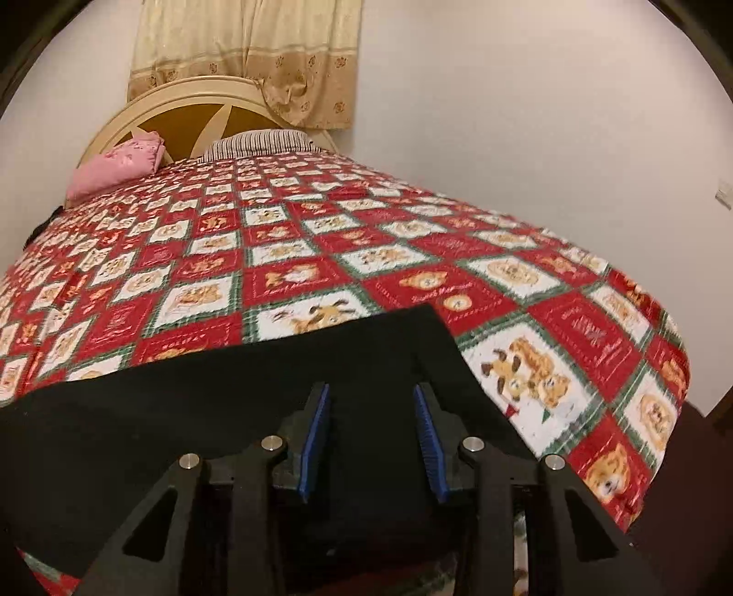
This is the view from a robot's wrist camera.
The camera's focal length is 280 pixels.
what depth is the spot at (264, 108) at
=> 1211 millimeters.
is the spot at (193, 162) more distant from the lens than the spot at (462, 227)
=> yes
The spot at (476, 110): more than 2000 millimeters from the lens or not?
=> no
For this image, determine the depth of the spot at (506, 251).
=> Depth: 274 millimeters.
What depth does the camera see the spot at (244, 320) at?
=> Its depth is about 172 millimeters.
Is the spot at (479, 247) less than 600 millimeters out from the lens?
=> yes
